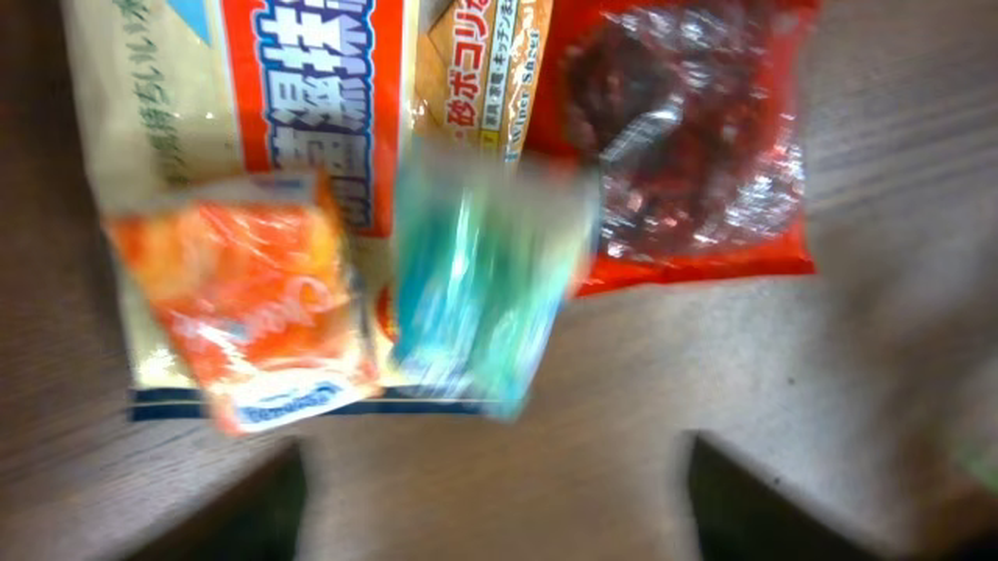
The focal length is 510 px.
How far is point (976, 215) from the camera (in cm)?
23.4
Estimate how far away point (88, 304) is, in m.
0.18
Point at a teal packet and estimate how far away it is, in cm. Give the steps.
Location: (493, 223)
Endpoints: (396, 266), (563, 299)
Span in the image = √((563 − 396)² + (299 − 266)²) = 170 px
True span ≈ 4.8 cm
Distance = focal length × true span / span in the image = 510 × 4.8 / 170 = 14.4 cm
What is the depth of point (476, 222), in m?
0.14
